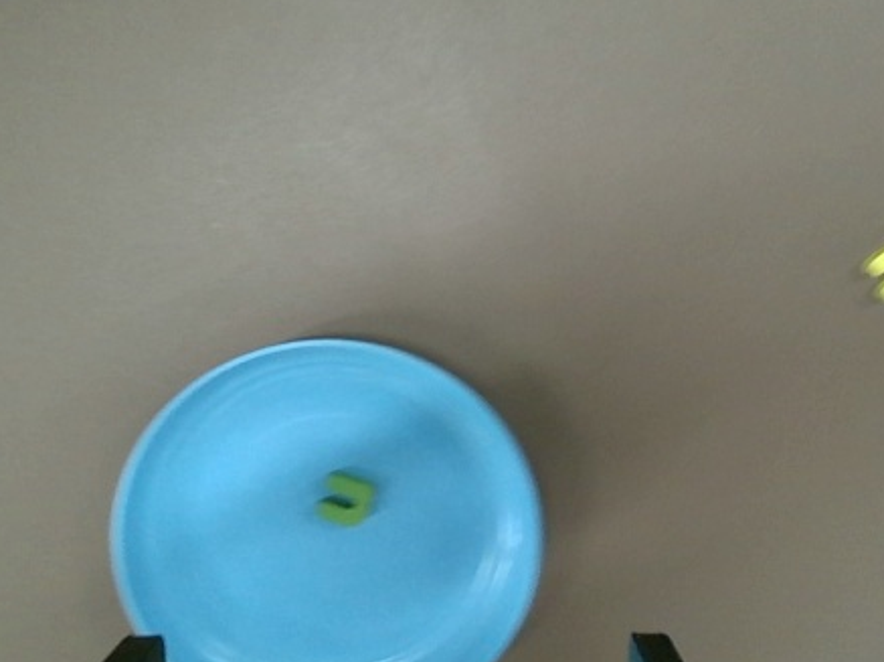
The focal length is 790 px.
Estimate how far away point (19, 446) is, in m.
0.372
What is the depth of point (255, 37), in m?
0.346
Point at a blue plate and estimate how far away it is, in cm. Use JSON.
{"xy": [310, 624], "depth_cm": 38.9}
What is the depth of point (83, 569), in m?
0.384
